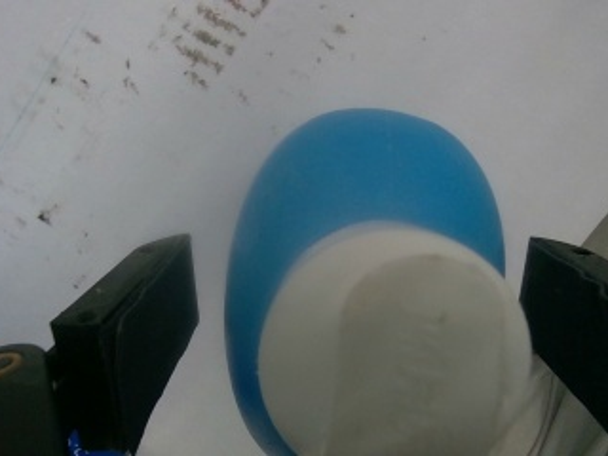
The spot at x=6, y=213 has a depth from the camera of 23.8 cm.
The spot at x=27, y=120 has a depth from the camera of 23.1 cm.
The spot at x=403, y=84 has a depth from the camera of 22.5 cm.
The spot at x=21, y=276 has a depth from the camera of 24.2 cm.
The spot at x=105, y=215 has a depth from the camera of 23.7 cm.
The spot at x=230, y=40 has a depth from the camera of 22.4 cm.
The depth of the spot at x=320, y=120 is 22.3 cm.
